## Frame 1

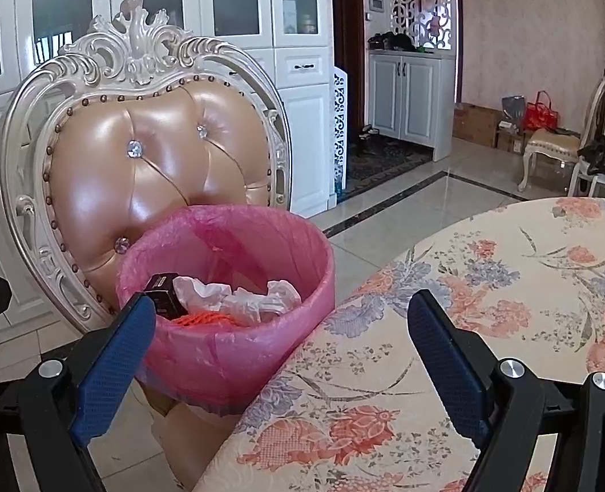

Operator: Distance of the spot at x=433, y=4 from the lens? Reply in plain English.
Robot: Somewhere near 2613mm.
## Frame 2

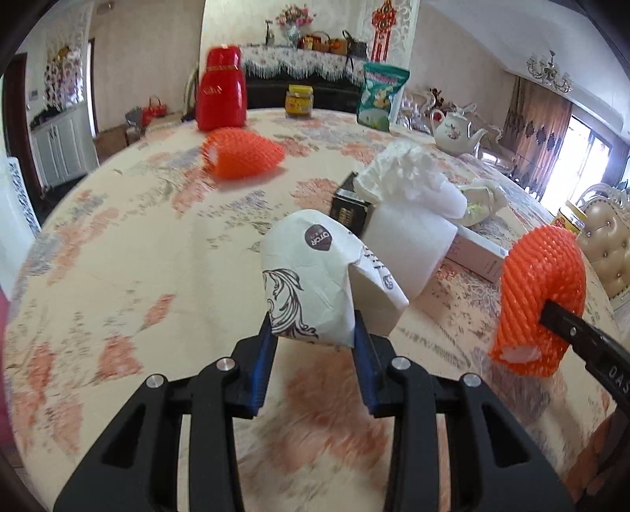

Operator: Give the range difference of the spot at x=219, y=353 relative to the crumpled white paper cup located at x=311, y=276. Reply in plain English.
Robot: Around 37mm deeper.
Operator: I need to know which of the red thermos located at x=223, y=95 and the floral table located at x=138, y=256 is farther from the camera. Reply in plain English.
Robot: Looks like the red thermos.
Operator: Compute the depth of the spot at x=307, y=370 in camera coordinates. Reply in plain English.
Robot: Close to 144mm.
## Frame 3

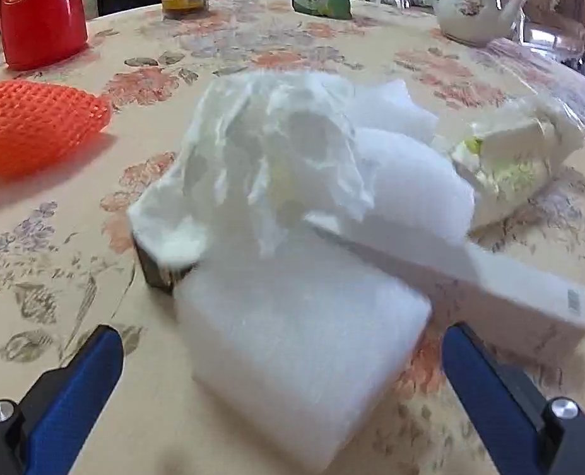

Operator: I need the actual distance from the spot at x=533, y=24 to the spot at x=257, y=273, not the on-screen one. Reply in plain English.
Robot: Around 4468mm.
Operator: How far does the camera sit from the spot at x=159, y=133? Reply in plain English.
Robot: It's 296mm away.
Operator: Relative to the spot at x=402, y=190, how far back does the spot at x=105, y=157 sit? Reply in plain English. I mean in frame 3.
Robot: Approximately 127mm.
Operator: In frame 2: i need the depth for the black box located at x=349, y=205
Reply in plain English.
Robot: The camera is 235mm from the black box located at x=349, y=205.
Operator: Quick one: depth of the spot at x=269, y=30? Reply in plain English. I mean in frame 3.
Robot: It's roughly 539mm from the lens.
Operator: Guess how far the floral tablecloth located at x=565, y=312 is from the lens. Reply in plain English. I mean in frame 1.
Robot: 326mm.
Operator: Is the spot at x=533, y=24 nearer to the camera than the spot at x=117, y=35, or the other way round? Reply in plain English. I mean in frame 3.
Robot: The nearer one is the spot at x=117, y=35.
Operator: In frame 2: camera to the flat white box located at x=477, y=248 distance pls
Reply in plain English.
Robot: Its depth is about 221mm.
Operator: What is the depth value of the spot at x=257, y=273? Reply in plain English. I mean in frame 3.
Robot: Depth: 113mm.
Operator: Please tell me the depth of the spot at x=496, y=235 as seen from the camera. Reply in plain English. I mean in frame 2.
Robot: Depth: 317mm.
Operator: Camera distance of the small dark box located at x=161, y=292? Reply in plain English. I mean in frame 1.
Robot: Looks like 391mm.
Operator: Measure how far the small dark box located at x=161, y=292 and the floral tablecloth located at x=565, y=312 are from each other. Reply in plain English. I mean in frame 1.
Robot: Just about 480mm.
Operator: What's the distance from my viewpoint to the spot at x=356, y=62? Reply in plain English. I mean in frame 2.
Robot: 2002mm.
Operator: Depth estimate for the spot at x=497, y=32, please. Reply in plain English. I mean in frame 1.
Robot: 3019mm or so.
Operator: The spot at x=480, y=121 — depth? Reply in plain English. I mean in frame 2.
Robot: About 3523mm.
